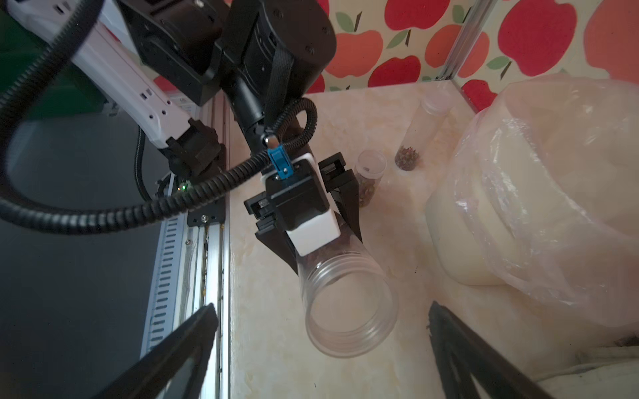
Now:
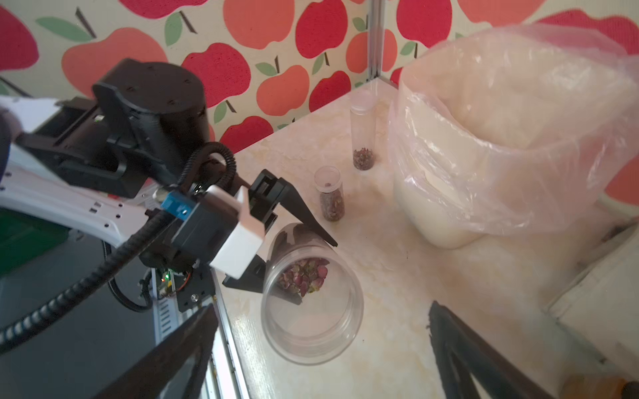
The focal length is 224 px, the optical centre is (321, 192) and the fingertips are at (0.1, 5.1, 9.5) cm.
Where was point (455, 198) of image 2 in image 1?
[503, 243]
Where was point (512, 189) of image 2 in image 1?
[580, 264]
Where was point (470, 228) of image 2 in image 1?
[505, 278]
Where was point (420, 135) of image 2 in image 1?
[499, 165]
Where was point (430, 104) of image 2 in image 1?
[529, 138]
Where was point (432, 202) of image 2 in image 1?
[474, 235]
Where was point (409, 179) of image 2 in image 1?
[462, 203]
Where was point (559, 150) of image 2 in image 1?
out of view
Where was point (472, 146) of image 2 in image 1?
[560, 203]
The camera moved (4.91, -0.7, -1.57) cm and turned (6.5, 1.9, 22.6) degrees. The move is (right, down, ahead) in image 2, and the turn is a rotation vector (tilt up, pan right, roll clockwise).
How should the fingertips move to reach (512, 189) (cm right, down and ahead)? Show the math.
Same point in image 1: (580, 264)
Lens distortion: small
With the camera's turn undone = (580, 264) rotated by (-6.5, -1.9, -22.6) degrees = (580, 185)
Disparity in x = 580 - 512 = 68 px
Pixels from centre = 580 - 321 = 259 px
Depth = (focal length * move right - pixels from centre * move ahead) / disparity = (224 * 4.91 - 259 * (-1.57)) / 68 = (1099.84 - (-406.63)) / 68 = 1506.47 / 68 = 22.2 cm
Right of the camera = (x - centre x) * depth / focal length = (512 - 321) * 22.2 / 224 = 18.9 cm
Down from the camera = (y - centre y) * depth / focal length = (189 - 192) * 22.2 / 224 = -0.3 cm
Offset = (right, down, depth) - fingertips = (18.9, -0.3, 22.2) - (0.1, 5.1, 9.5) = (18.8, -5.4, 12.7) cm
Is that point where the fingertips would close? no
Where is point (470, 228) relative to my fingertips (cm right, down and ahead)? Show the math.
Same point in image 1: (505, 278)
Lens distortion: small
With the camera's turn undone = (505, 278) rotated by (-6.5, -1.9, -22.6) degrees = (522, 227)
Disparity in x = 522 - 470 = 52 px
Pixels from centre = 522 - 321 = 201 px
Depth = (focal length * move right - pixels from centre * move ahead) / disparity = (224 * 4.91 - 201 * (-1.57)) / 52 = (1099.84 - (-315.57)) / 52 = 1415.41 / 52 = 27.2 cm
Right of the camera ≈ 18.1 cm
Down from the camera ≈ 4.1 cm
Offset = (right, down, depth) - fingertips = (18.1, 4.1, 27.2) - (0.1, 5.1, 9.5) = (18.0, -1.0, 17.7) cm
Is that point where the fingertips would close? no
